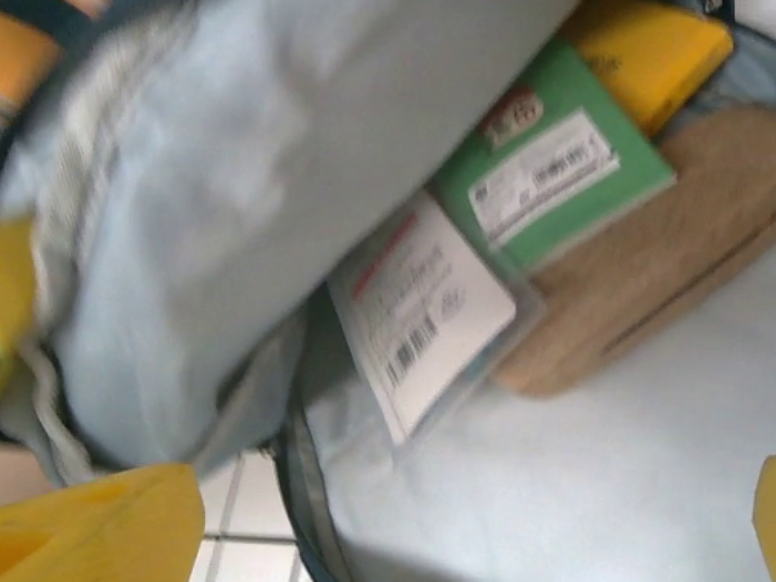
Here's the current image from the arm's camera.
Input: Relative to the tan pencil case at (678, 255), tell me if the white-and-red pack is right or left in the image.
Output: Left
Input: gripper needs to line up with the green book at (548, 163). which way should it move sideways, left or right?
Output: Right
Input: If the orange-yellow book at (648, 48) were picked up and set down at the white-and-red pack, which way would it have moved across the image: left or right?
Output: Left
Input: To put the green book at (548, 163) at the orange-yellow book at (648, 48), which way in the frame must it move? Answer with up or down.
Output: Up
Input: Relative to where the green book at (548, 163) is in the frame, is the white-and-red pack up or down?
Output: Down
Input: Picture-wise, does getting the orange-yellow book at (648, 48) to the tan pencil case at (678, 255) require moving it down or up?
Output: Down
